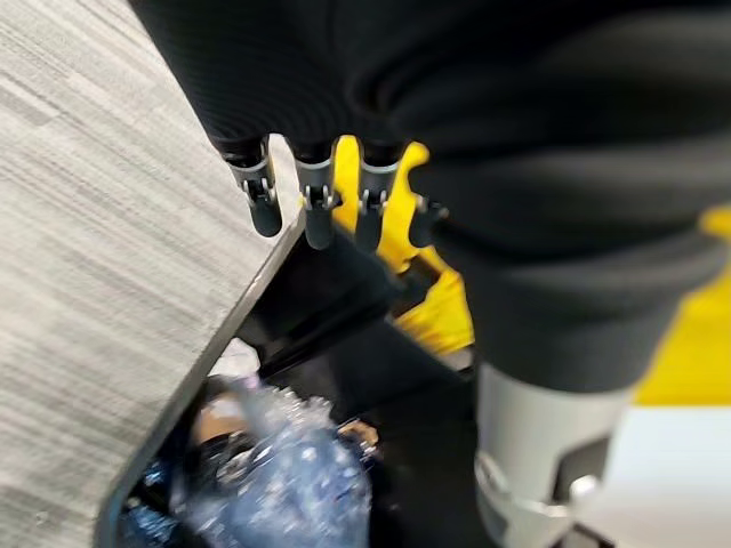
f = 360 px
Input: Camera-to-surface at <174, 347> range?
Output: 57 cm
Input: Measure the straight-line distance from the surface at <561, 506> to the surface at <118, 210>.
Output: 73 cm
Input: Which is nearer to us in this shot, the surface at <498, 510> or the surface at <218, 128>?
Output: The surface at <218, 128>
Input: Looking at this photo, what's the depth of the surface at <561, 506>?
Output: 12 cm
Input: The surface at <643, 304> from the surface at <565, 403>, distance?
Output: 3 cm
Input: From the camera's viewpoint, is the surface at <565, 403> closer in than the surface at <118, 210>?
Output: Yes
